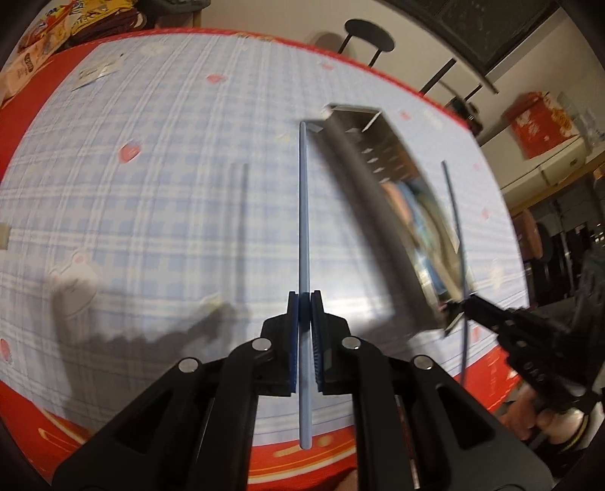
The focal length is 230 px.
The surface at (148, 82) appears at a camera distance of 205 mm.
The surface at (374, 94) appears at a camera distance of 371 mm.
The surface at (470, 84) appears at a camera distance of 1001 mm.
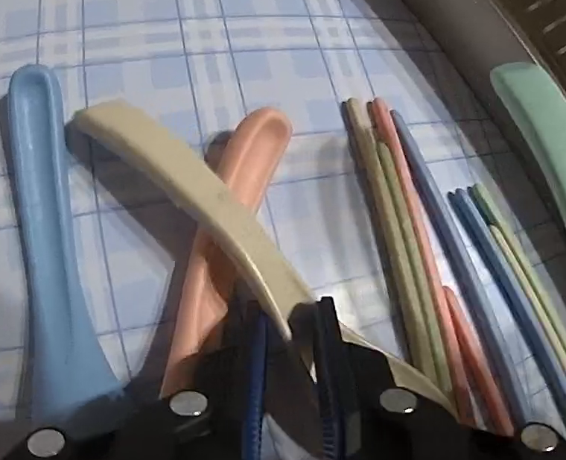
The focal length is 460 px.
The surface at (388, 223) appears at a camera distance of 151 mm.
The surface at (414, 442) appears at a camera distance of 69 mm.
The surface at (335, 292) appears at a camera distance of 142 mm.
